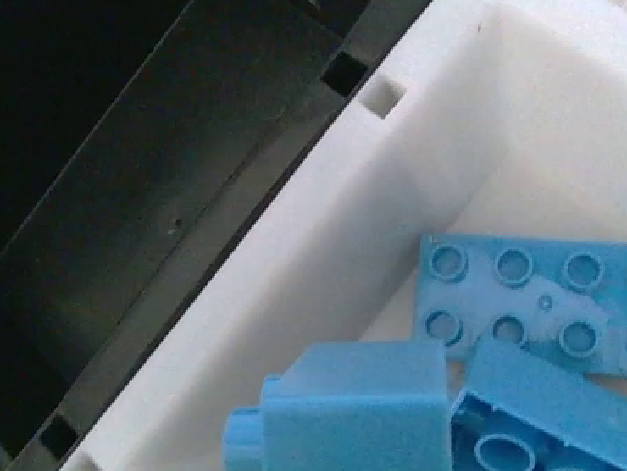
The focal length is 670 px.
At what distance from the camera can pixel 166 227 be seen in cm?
22.2

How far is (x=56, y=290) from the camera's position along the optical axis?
0.761ft

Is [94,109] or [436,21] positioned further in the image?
[94,109]

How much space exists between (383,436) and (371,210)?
7.5 cm

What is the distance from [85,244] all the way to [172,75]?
0.214ft

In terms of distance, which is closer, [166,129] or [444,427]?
[444,427]

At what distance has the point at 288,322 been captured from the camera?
0.448 feet

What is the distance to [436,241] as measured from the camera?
16.7 cm

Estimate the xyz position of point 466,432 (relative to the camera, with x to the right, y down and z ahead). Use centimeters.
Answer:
(3.4, 4.4, 14.5)

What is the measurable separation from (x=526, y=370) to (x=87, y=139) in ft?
0.56

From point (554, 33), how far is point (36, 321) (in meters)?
0.19

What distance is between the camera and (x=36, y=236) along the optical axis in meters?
0.24

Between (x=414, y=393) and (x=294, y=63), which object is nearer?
(x=414, y=393)

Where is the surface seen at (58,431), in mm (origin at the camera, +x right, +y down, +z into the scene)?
(-51, 39, 132)

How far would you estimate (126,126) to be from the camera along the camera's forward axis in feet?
0.77

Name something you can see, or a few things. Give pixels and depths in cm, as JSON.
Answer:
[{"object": "white bin", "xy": [310, 227], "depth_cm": 12.1}, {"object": "black bin", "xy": [141, 117], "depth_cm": 23.3}]

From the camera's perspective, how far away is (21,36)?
0.20 m

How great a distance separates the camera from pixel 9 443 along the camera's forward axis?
0.18m
